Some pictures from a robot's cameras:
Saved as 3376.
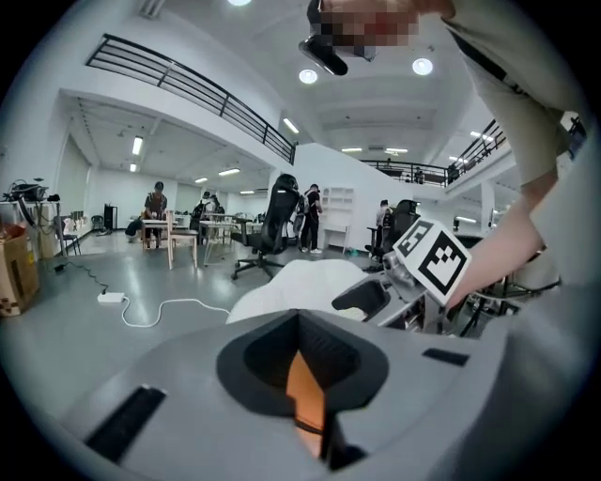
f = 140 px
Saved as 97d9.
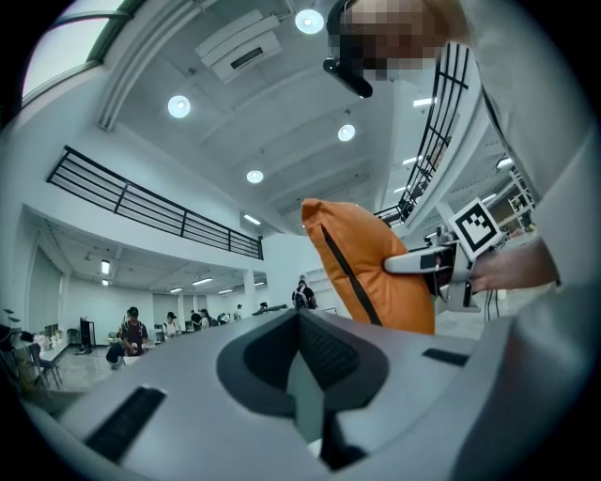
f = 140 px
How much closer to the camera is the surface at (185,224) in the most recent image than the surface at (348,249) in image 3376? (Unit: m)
1.03 m
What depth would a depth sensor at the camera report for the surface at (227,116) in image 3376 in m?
2.52 m
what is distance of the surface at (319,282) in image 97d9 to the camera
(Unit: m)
4.14 m
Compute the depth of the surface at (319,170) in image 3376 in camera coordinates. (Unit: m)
4.37 m
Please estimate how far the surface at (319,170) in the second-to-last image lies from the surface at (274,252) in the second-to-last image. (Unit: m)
3.96 m
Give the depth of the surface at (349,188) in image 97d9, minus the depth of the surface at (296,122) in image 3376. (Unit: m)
2.19 m
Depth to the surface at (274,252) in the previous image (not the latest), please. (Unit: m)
1.39 m
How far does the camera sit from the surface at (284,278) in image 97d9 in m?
4.64 m
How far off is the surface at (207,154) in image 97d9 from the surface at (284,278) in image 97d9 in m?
5.01 m
